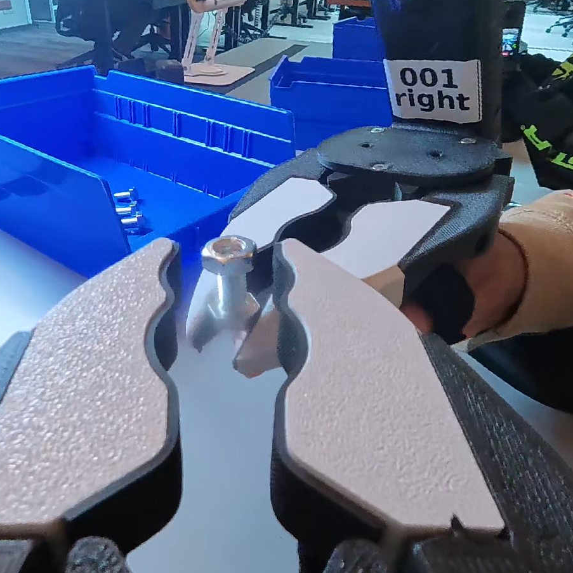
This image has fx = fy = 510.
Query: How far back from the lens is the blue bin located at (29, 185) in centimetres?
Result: around 36.6 centimeters
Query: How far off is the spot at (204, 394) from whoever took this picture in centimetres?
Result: around 30.4 centimeters
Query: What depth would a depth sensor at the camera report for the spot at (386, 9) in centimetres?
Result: around 20.2 centimeters
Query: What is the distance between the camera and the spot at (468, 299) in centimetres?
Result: around 18.9 centimeters
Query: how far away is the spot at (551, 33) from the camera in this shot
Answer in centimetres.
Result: around 404.5 centimeters
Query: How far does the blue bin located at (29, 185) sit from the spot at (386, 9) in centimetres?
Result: around 28.7 centimeters
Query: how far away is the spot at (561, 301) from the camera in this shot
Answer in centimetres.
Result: around 29.0 centimeters
